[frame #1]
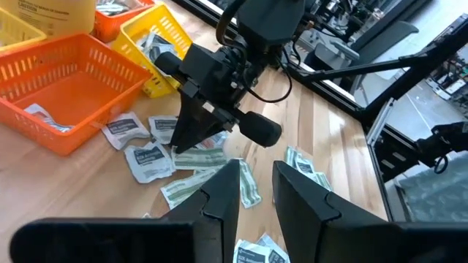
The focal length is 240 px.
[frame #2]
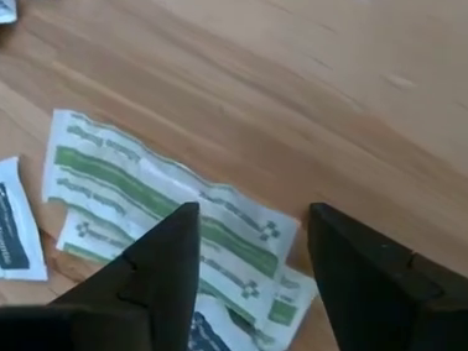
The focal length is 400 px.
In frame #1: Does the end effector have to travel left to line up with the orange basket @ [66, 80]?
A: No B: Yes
B
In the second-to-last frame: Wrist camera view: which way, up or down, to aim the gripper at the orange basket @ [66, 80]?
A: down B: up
B
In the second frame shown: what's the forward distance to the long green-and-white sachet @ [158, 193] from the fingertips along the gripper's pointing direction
0.017 metres
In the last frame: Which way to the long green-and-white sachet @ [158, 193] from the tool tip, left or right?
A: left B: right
A
